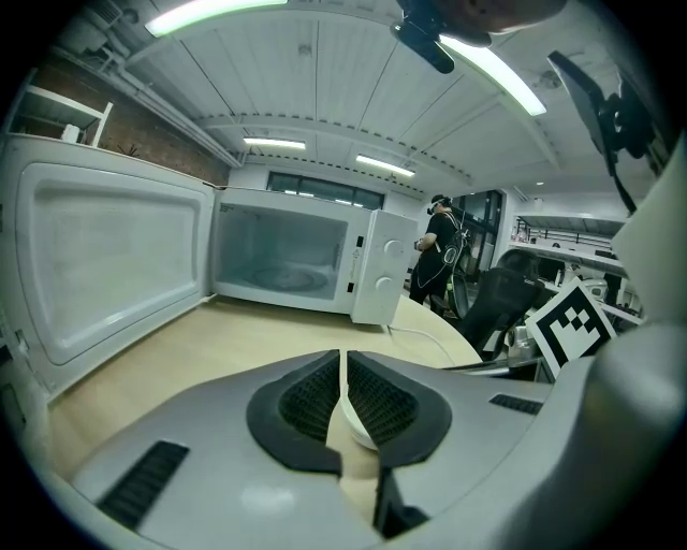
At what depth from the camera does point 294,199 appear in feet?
0.987

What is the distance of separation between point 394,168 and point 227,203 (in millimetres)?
3351

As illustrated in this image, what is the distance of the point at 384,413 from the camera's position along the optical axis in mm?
69

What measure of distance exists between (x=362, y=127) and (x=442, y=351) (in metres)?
3.204

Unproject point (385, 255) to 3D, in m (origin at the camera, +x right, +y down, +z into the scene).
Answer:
(0.080, -0.037, 0.315)

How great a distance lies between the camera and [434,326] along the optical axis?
437 millimetres

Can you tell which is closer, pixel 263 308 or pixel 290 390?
pixel 290 390

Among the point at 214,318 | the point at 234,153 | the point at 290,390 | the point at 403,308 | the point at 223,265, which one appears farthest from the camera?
the point at 234,153

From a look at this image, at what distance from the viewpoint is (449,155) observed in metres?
2.266

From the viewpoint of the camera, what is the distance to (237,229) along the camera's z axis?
1.002 ft

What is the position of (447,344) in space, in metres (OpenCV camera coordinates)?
(0.252, 0.176, 0.345)

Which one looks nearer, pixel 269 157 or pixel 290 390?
pixel 290 390

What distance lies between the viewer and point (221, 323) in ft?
0.839

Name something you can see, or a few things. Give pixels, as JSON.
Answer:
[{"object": "person", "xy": [438, 262]}]

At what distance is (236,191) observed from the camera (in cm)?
27.8

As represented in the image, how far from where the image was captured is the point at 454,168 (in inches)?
102.42

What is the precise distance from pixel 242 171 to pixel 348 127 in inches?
121.23

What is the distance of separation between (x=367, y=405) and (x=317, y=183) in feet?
15.560
